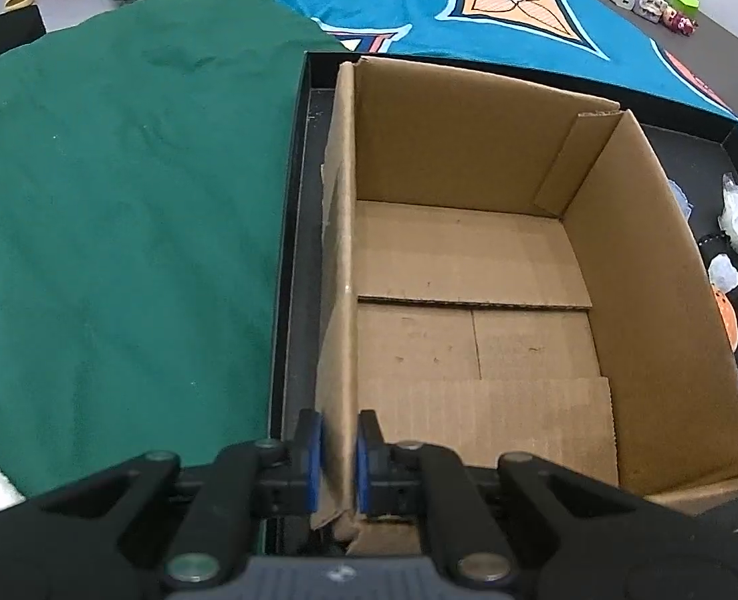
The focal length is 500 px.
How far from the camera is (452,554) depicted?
0.201 ft

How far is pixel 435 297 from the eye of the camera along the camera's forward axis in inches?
9.97

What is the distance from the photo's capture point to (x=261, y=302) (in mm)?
260

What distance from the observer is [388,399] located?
21.6 centimetres

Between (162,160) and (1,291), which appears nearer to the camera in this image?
(1,291)

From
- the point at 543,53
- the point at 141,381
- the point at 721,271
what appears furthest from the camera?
the point at 543,53

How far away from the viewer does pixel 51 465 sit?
0.199 metres

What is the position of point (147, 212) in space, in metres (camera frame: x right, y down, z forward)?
(-0.136, -0.055, 0.283)

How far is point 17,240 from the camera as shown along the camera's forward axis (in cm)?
26.2

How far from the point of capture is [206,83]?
350mm

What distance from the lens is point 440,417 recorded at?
215mm

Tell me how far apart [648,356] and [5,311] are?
34.7 centimetres

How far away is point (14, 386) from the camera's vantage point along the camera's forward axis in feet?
0.711

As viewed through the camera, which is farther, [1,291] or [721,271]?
[721,271]

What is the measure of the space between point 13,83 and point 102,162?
0.562ft

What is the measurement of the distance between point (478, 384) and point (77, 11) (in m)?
1.603

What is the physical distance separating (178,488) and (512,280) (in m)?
0.217

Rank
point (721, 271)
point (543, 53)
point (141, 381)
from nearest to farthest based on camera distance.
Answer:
point (141, 381), point (721, 271), point (543, 53)

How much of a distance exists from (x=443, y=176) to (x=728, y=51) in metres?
0.787

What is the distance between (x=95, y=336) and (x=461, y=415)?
0.633 feet

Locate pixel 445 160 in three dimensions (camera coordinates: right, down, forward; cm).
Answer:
(4.1, -7.3, 25.3)

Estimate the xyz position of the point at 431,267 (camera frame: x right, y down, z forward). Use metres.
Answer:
(0.033, -0.017, 0.263)
